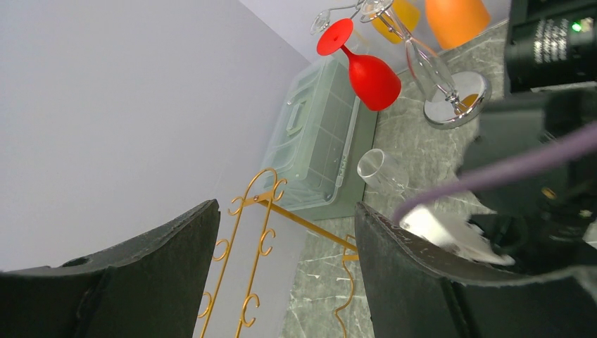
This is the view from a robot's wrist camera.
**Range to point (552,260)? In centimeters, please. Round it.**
I'd say 22 cm.

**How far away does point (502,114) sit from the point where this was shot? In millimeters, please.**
Close to 171 mm.

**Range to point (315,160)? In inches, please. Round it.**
Looks like 27 in.

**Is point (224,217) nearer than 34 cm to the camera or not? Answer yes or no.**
no

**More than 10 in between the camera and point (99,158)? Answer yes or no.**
yes

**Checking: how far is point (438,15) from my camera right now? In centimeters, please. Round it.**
Point (438,15) sits about 49 cm away.

